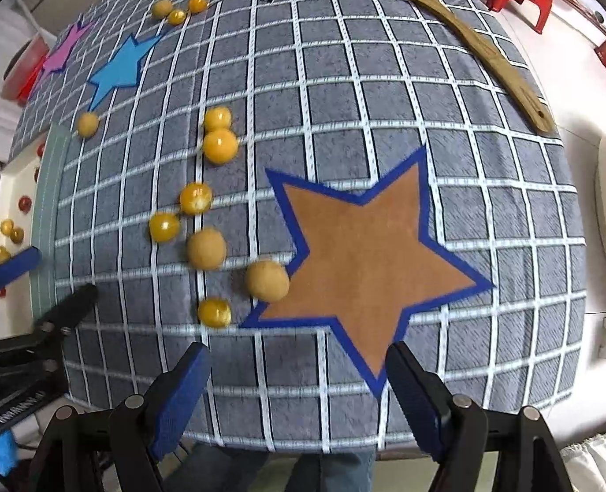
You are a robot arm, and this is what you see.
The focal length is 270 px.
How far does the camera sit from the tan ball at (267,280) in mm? 147 millimetres
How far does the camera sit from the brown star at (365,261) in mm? 158 millimetres
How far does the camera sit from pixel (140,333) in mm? 174 millimetres
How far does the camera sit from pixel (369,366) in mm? 152 millimetres
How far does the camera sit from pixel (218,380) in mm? 161 millimetres
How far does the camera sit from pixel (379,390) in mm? 149 millimetres
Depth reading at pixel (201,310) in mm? 157 millimetres
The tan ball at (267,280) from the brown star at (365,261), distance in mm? 58 millimetres
